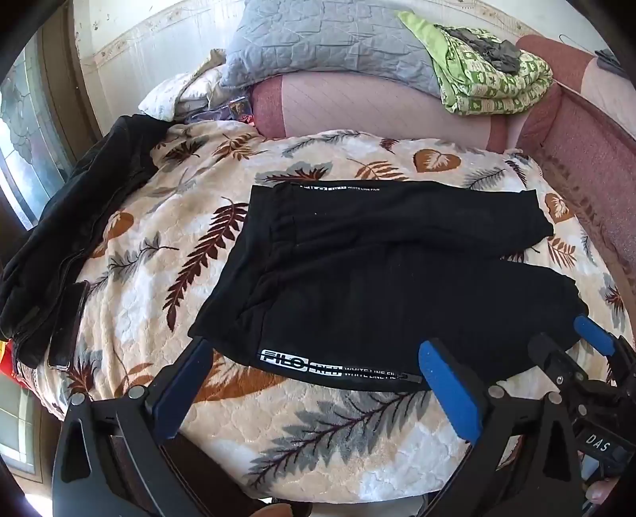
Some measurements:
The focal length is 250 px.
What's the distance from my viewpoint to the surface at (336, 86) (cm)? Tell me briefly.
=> The depth of the surface at (336, 86) is 51.0cm.
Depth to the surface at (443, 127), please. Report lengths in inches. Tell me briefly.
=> Seen from the camera, the surface at (443, 127) lies at a depth of 21.1in.
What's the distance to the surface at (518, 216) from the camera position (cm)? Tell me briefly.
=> The surface at (518, 216) sits 31.4cm from the camera.
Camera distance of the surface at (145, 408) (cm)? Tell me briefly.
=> The camera is separated from the surface at (145, 408) by 5.5cm.
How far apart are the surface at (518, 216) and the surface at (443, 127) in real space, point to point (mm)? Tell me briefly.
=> Measured point to point, the surface at (518, 216) and the surface at (443, 127) are 374mm apart.
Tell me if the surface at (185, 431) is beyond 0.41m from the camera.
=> No
